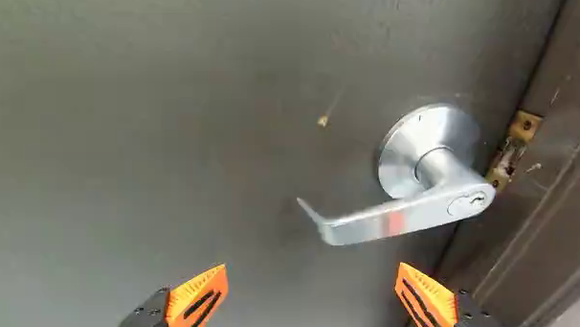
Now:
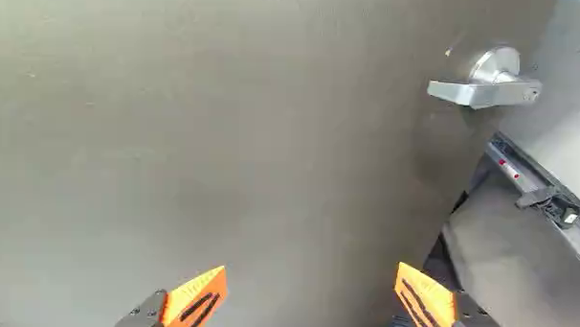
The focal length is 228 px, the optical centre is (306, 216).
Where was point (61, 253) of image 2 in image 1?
out of view
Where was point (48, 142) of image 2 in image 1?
out of view
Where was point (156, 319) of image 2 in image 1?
on the gripper
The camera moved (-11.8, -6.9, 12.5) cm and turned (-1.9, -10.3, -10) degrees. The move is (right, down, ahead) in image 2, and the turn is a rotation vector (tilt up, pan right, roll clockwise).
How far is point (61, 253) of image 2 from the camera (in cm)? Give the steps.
Match in image 1: out of view, so can't triangulate
Depth ≈ 32.6 cm
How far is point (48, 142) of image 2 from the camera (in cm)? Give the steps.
Match in image 1: out of view, so can't triangulate
Depth ≈ 24.2 cm
